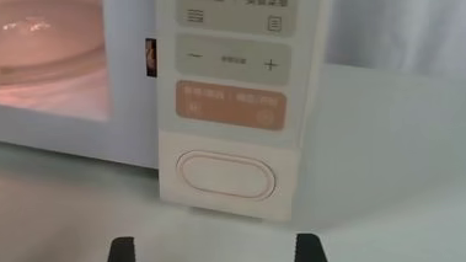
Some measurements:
Input: Find the depth of the button.
Output: Estimated at 279 millimeters.
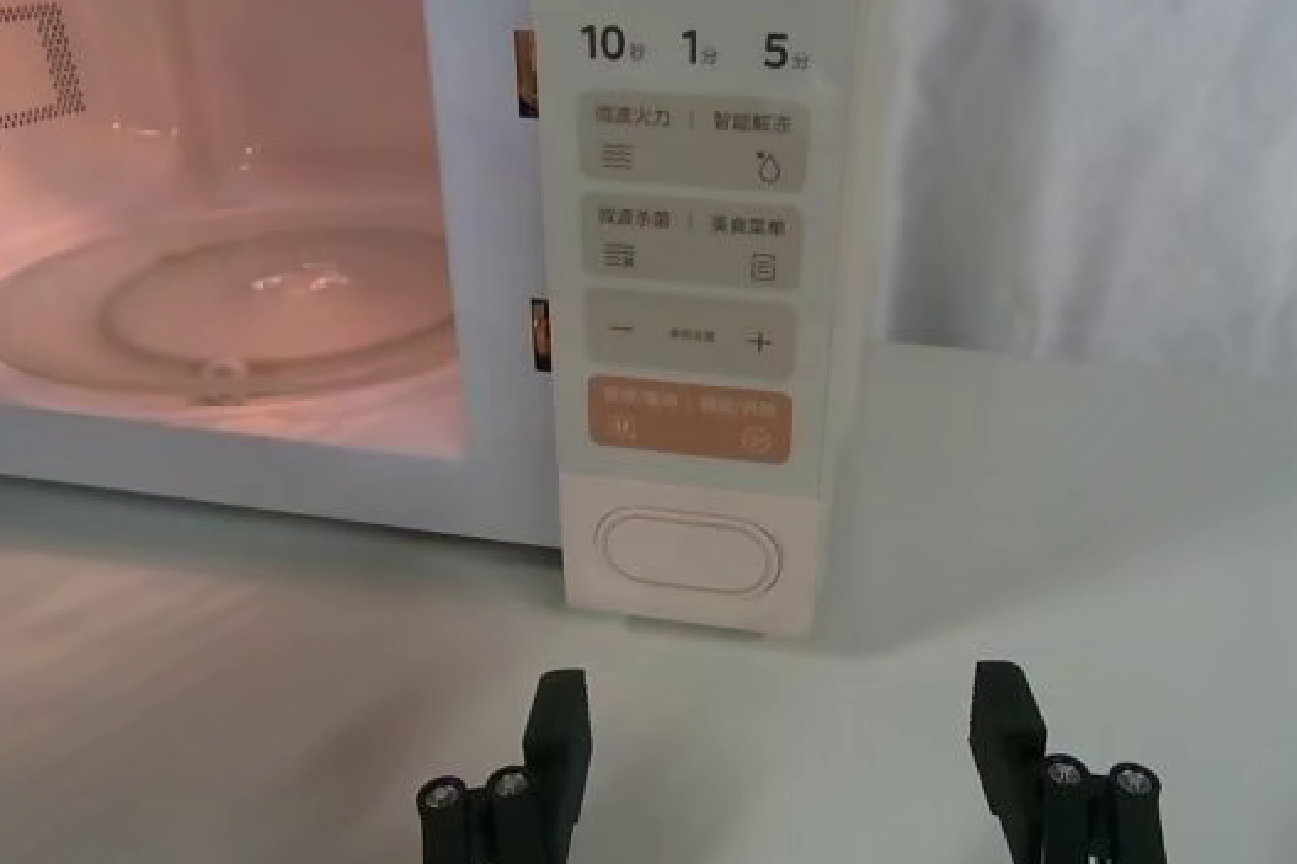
Input: Find the depth of the button.
Output: Estimated at 297 millimeters.
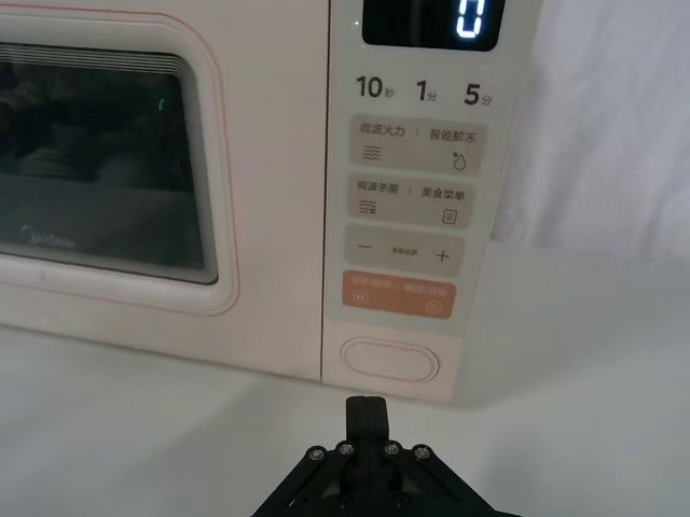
Input: Find the depth of the button.
Output: Estimated at 248 millimeters.
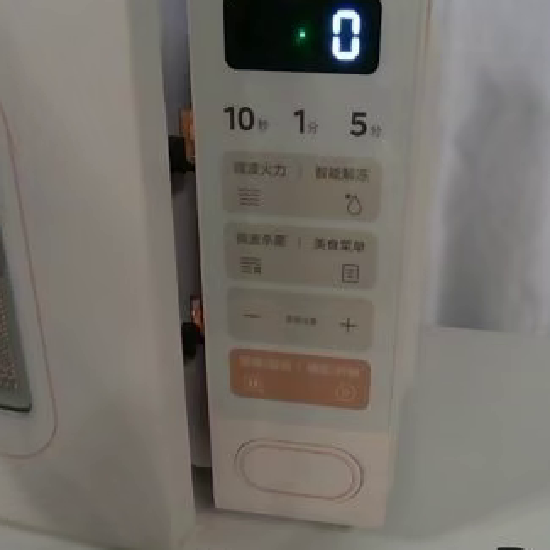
Input: Find the depth of the control panel.
Output: Estimated at 251 millimeters.
